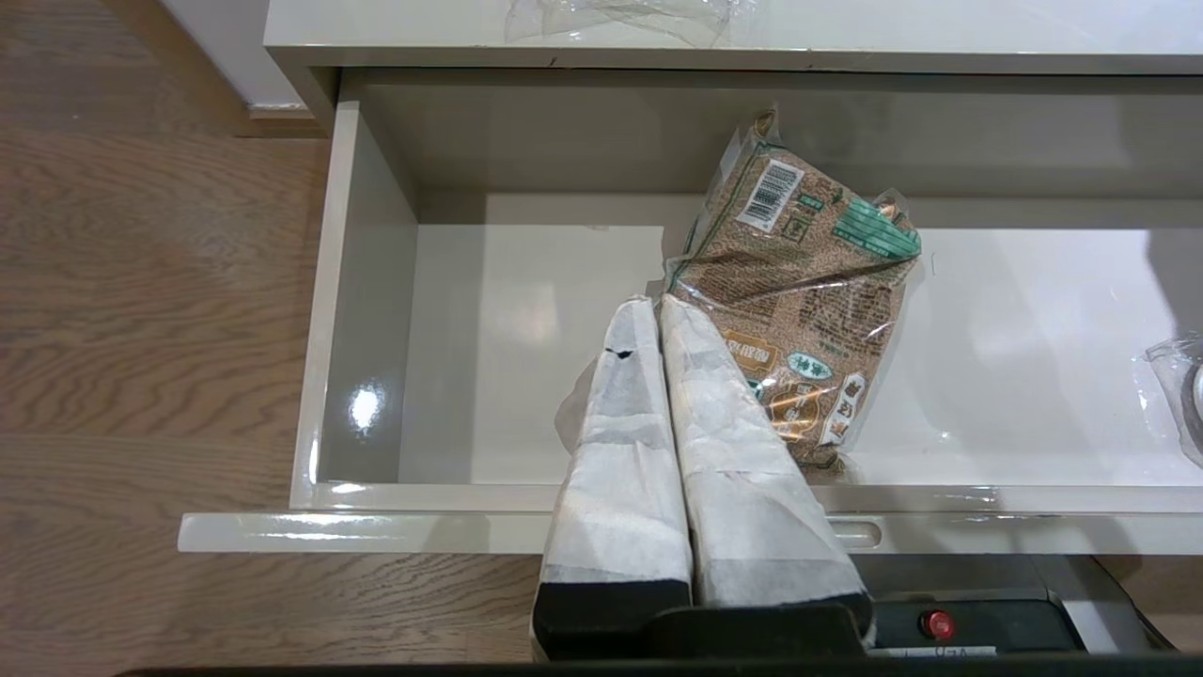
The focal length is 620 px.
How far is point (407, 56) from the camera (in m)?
0.38
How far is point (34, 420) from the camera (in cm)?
95.6
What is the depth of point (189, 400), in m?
0.95
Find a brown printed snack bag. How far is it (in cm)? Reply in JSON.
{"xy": [791, 269], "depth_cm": 50.7}
